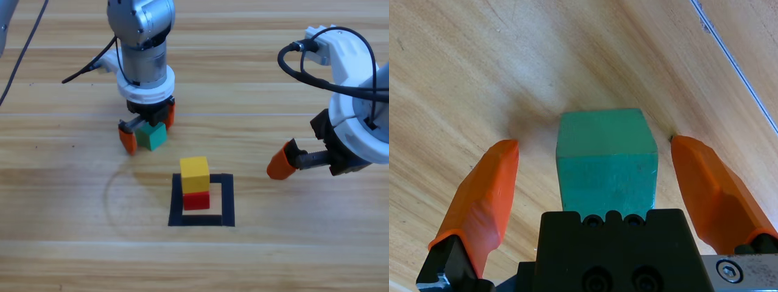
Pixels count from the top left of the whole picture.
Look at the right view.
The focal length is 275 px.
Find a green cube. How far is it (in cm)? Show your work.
Location: (607, 154)
Opposite edges: (557, 166), (658, 161)
Apparent span = √((658 - 557)² + (166 - 161)²) = 101 px
Actual span ≈ 3.8 cm
Distance from the camera = focal length × actual span / apparent span = 275 × 3.8 / 101 = 10.3 cm
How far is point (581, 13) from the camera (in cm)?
11.7
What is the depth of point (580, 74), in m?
0.130
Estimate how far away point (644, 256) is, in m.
0.067
